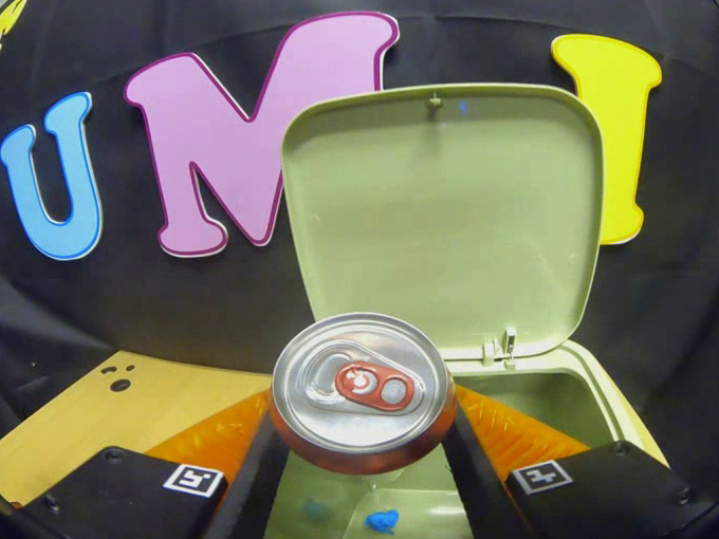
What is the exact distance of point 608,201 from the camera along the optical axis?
12.56 inches

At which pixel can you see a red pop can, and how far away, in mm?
(362,390), 88 mm

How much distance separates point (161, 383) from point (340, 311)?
61.8 centimetres

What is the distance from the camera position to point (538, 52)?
246 millimetres

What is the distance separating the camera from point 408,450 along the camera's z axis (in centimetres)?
8.6

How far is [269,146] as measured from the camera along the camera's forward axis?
13.32 inches

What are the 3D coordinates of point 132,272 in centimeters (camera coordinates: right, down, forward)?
(-37.2, 1.2, 46.9)

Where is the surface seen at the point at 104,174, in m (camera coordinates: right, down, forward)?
(-0.377, -0.149, 0.376)

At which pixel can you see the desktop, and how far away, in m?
(108, 416), 0.471 m

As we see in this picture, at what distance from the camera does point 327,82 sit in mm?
296

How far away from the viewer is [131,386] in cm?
58.3

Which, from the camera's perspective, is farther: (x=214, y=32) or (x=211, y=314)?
(x=211, y=314)

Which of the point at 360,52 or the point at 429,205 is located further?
the point at 360,52

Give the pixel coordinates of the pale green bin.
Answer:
(563, 395)

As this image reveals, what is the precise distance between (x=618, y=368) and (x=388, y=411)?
2.012 ft

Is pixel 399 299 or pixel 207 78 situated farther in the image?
pixel 207 78

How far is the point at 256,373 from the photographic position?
2.047 feet

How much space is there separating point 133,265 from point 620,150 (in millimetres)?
704

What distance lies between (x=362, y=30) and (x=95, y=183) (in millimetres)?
441

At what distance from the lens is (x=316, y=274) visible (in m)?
0.207
